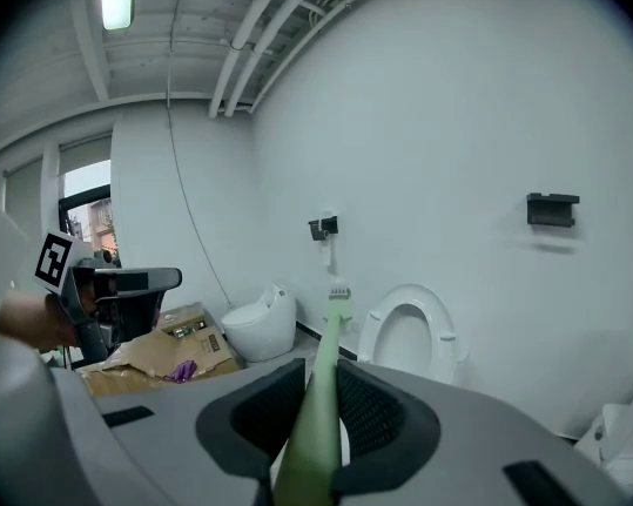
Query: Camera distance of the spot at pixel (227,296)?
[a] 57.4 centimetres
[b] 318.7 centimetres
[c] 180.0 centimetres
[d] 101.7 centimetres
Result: c
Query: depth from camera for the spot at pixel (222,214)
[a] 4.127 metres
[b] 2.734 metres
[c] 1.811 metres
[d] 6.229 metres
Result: c
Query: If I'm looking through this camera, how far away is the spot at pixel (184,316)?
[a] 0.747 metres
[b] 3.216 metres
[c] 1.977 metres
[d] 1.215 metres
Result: d
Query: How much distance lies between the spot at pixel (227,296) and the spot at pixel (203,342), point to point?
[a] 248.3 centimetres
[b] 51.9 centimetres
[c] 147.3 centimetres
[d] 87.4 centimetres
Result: d
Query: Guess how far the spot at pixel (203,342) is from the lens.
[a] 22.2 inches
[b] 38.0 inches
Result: b
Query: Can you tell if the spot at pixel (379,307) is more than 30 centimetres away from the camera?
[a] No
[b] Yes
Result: b
